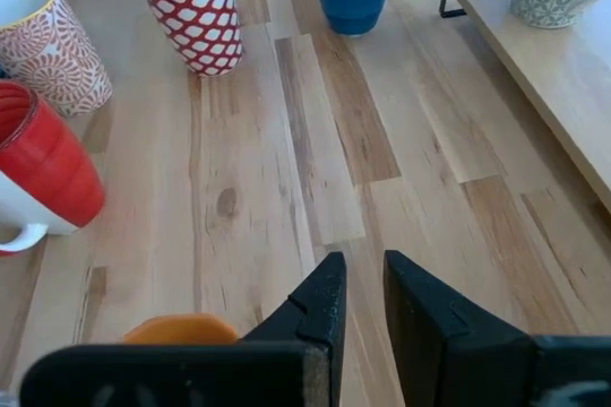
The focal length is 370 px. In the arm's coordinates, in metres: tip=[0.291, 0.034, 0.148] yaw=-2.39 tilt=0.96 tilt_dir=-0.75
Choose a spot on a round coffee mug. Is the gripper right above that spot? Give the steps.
Round coffee mug: at (31, 181)
Spot straight below the gripper: (369, 369)
Gap right in the picture: about -0.223 m
Gap up in the picture: about 0.106 m
Picture right, in the arm's axes = (cos(yaw), sin(yaw)) = (cos(-2.39), sin(-2.39)) = (-0.731, -0.683)
Picture up, in the arm's axes = (-sin(yaw), cos(yaw)) = (0.683, -0.731)
Move = gap right * picture right + gap up * picture up = -0.223 * (-0.731, -0.683) + 0.106 * (0.683, -0.731) = (0.235, 0.075) m
New position = tip + move = (0.291, 0.034) + (0.235, 0.075) = (0.526, 0.109) m
Length of the move = sqrt(0.235^2 + 0.075^2) = 0.247 m
Lined up (within 0.02 m)? 0.247 >= 0.02, so no
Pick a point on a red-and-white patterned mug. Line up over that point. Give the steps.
Red-and-white patterned mug: at (27, 32)
Spot straight below the gripper: (369, 369)
Gap right in the picture: about -0.273 m
Gap up in the picture: about 0.247 m
Picture right, in the arm's axes = (cos(yaw), sin(yaw)) = (cos(-2.39), sin(-2.39)) = (-0.731, -0.683)
Picture up, in the arm's axes = (-sin(yaw), cos(yaw)) = (0.683, -0.731)
Move = gap right * picture right + gap up * picture up = -0.273 * (-0.731, -0.683) + 0.247 * (0.683, -0.731) = (0.368, 0.006) m
New position = tip + move = (0.291, 0.034) + (0.368, 0.006) = (0.659, 0.040) m
Length of the move = sqrt(0.368^2 + 0.006^2) = 0.368 m
Lined up before moving (within 0.02 m)? 0.368 >= 0.02, so no
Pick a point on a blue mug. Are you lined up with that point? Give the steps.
Blue mug: at (354, 18)
Spot straight below the gripper: (369, 369)
Gap right in the picture: about 0.004 m
Gap up in the picture: about 0.356 m
Picture right, in the arm's axes = (cos(yaw), sin(yaw)) = (cos(-2.39), sin(-2.39)) = (-0.731, -0.683)
Picture up, in the arm's axes = (-sin(yaw), cos(yaw)) = (0.683, -0.731)
Move = gap right * picture right + gap up * picture up = 0.004 * (-0.731, -0.683) + 0.356 * (0.683, -0.731) = (0.240, -0.263) m
New position = tip + move = (0.291, 0.034) + (0.240, -0.263) = (0.531, -0.229) m
Length of the move = sqrt(0.240^2 + (-0.263)^2) = 0.356 m
Lined up (within 0.02 m)? 0.356 >= 0.02, so no
